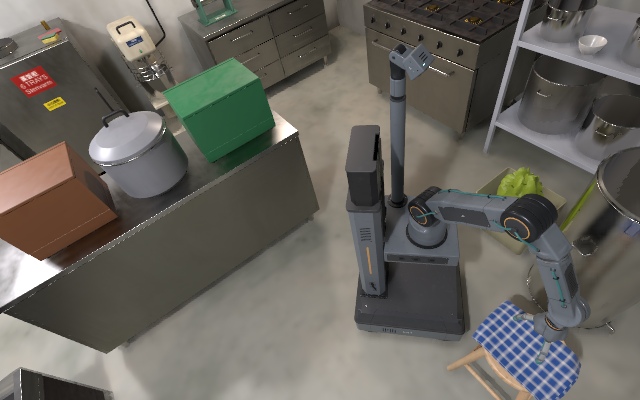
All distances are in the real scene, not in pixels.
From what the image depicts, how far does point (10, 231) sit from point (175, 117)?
2.293 metres

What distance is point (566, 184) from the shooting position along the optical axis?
7.136 feet

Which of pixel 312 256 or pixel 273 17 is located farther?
pixel 273 17

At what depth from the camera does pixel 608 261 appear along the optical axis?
4.078 feet

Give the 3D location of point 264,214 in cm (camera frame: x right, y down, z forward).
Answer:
(-32.8, 8.6, 196.5)

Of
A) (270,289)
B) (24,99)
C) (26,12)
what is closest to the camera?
(270,289)

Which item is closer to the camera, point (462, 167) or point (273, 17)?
point (462, 167)

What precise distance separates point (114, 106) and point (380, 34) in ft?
7.155

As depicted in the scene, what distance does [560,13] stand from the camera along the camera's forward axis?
1.631 meters

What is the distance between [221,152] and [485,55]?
1673 mm

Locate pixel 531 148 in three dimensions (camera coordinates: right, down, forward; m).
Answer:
(1.533, -0.373, 2.412)

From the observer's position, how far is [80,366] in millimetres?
1990

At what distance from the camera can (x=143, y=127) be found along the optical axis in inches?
57.20

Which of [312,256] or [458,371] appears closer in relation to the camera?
[458,371]

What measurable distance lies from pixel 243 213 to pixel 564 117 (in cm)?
194.6

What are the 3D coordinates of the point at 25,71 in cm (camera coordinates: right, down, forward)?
(-197.8, -86.3, 223.6)

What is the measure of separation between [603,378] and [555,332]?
0.870m

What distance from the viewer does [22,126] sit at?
2.399 m

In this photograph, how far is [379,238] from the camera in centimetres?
127.2

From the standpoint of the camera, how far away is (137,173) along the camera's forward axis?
146.3 centimetres

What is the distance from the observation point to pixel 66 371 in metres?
1.986

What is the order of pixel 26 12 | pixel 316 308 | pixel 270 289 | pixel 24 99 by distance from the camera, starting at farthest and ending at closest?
1. pixel 26 12
2. pixel 24 99
3. pixel 270 289
4. pixel 316 308

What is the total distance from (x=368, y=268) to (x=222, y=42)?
7.772ft
